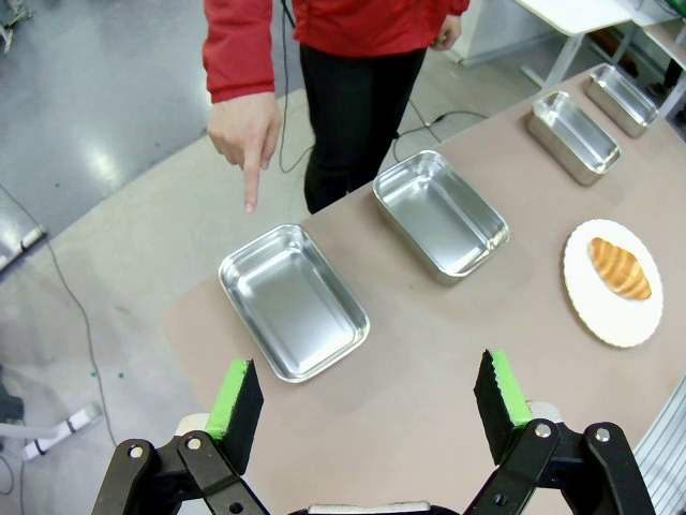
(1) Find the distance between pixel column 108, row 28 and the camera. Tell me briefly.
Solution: Approximately 225 cm.
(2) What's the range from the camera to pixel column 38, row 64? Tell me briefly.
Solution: Roughly 214 cm from the viewpoint.
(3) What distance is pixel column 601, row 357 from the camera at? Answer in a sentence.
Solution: Pixel column 601, row 357 sits about 49 cm away.
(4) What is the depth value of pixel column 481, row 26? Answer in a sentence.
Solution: It's about 178 cm away.
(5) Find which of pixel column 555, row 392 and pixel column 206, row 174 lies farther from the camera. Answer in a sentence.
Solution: My answer is pixel column 206, row 174.
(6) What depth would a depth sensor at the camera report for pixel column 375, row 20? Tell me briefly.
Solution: Estimated at 64 cm.
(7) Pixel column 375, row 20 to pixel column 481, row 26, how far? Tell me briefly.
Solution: roughly 160 cm
